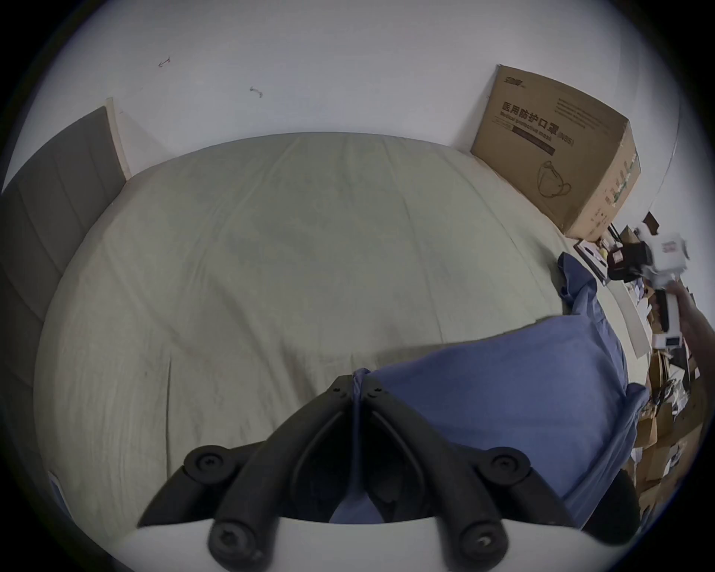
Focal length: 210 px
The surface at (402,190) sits 0.367 meters from the camera.
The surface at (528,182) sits 0.546 meters from the camera.
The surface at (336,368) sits 0.168 meters from the camera.
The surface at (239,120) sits 0.500 meters from the camera.
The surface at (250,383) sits 0.150 meters from the camera.
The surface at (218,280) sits 0.204 meters from the camera.
